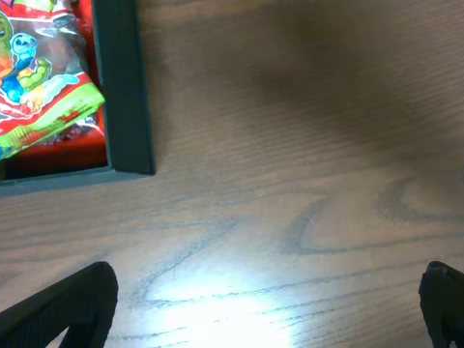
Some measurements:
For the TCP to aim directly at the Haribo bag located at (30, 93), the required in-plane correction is 14.2 cm to the left and 3.7 cm up.
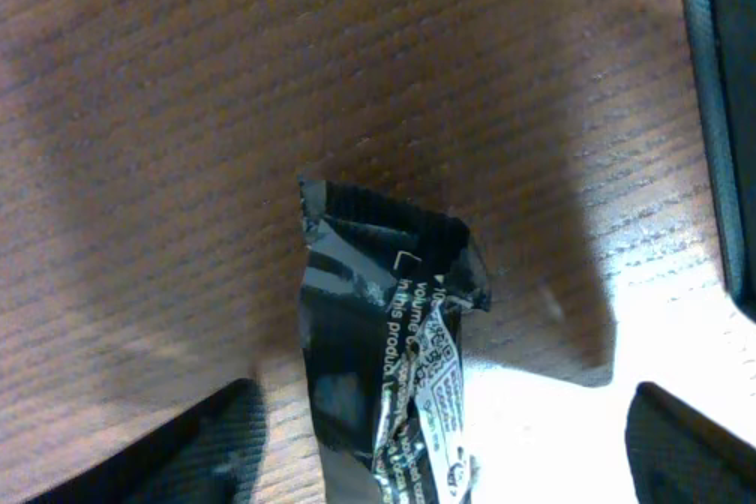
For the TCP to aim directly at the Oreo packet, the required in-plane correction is 0.5 cm to the left and 3.7 cm up.
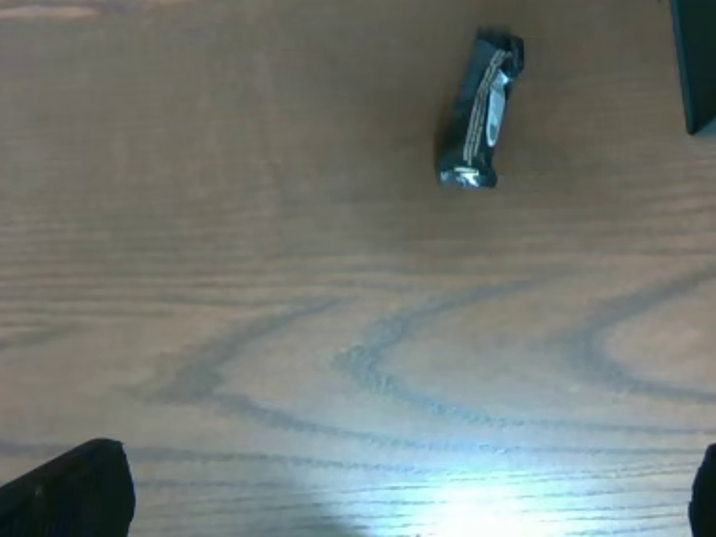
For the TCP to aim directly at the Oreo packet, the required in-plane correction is 4.5 cm to the right and 2.6 cm up.
